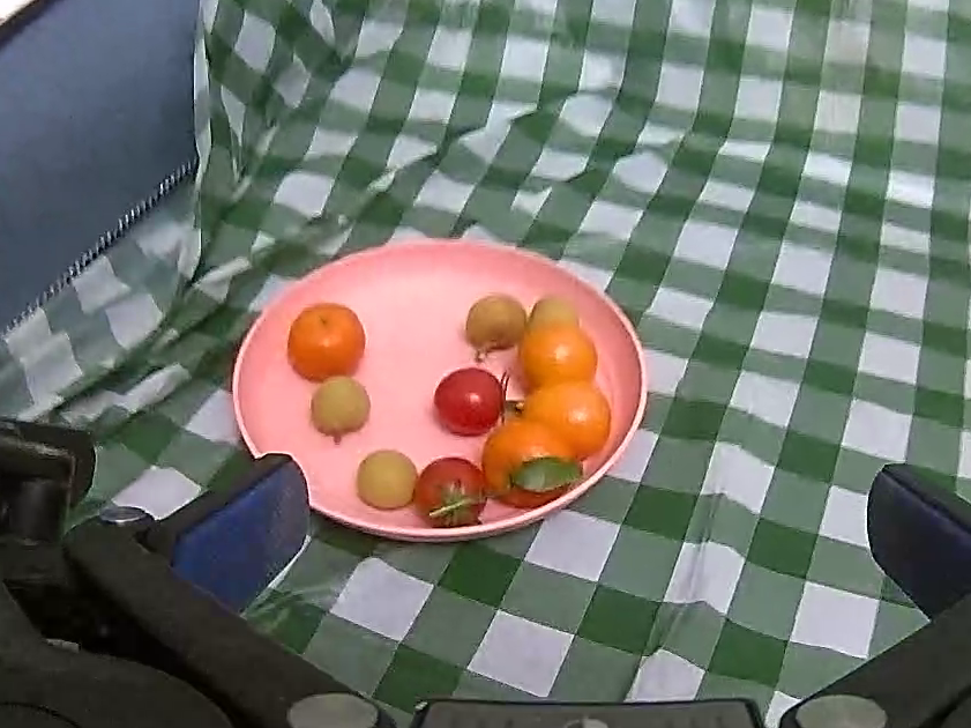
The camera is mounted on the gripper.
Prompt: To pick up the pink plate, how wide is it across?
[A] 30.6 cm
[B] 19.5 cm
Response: [B] 19.5 cm

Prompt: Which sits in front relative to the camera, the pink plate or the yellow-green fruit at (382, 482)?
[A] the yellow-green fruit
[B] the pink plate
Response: [A] the yellow-green fruit

